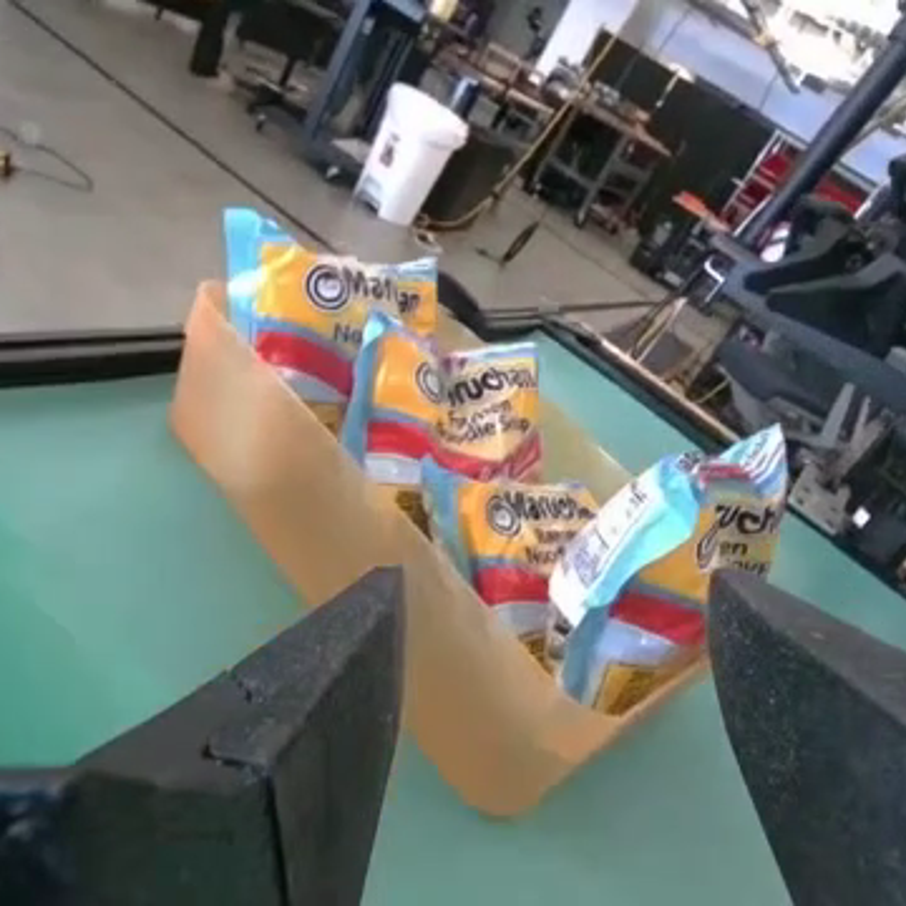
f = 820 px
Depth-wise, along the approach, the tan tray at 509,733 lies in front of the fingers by 0.122 m.
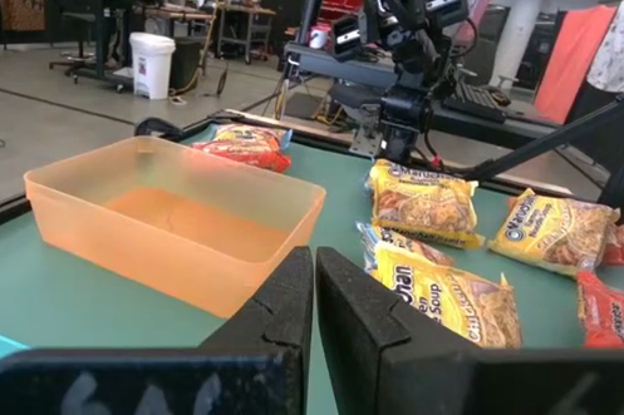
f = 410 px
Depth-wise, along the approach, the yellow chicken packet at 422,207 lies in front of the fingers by 0.382 m.
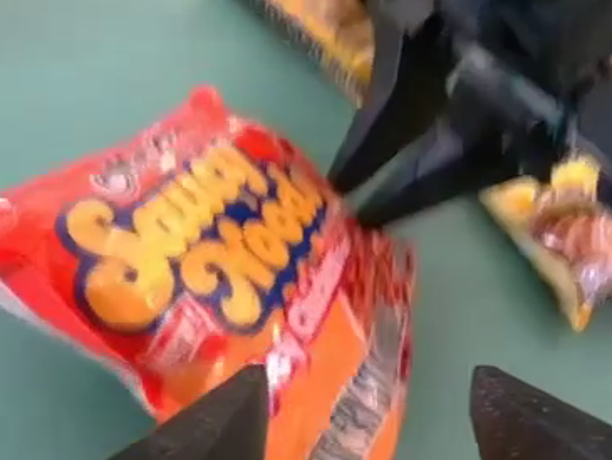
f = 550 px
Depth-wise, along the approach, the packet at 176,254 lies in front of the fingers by 0.018 m.
